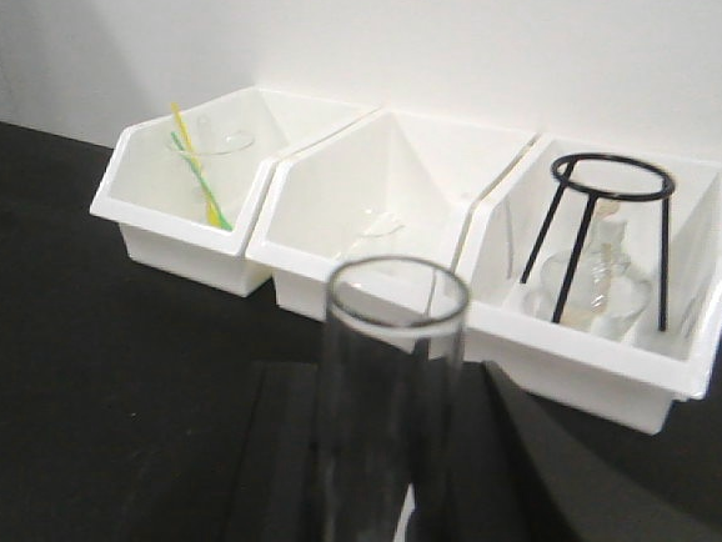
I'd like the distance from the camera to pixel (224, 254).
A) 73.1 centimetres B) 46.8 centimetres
B

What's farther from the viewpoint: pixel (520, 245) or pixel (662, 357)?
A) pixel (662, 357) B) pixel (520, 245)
B

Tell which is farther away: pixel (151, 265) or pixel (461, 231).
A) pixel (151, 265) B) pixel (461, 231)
A

